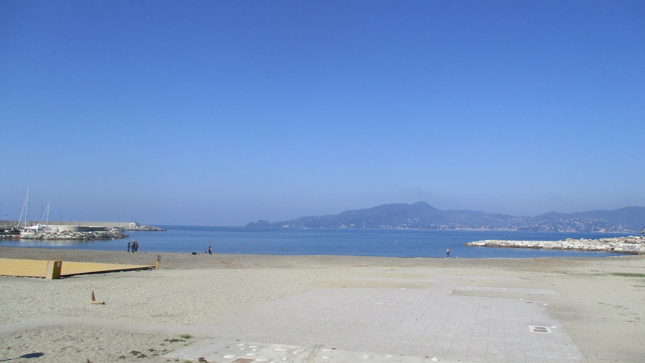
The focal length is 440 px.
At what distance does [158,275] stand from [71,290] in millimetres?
6076

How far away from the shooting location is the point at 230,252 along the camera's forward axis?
184 ft

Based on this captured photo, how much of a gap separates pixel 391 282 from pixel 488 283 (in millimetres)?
4211

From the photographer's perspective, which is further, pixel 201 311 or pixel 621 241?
pixel 621 241

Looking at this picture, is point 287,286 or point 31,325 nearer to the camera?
point 31,325

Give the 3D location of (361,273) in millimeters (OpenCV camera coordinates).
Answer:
(2122, 4969, 23562)

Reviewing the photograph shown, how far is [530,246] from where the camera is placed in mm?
68188

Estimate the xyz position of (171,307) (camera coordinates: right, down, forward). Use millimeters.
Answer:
(-4257, 3551, 12352)

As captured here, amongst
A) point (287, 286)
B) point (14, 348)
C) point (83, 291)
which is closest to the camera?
point (14, 348)

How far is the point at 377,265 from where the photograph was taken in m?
30.6

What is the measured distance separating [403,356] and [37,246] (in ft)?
222

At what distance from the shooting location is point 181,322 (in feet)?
34.3

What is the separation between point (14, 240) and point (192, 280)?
7516 centimetres

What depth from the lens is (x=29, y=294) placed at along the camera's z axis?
13.8 metres

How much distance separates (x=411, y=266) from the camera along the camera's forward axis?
1188 inches

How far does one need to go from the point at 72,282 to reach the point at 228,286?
5.90 m

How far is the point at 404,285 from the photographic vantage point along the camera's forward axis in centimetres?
1830

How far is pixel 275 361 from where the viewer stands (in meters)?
7.28

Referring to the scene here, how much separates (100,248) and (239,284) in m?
50.7

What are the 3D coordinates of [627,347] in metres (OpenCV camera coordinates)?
(5.96, 3.24, 8.56)

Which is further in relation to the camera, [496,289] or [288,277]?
[288,277]

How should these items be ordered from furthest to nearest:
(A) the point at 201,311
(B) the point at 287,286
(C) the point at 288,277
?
(C) the point at 288,277 > (B) the point at 287,286 > (A) the point at 201,311

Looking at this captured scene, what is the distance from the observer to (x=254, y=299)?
45.9ft
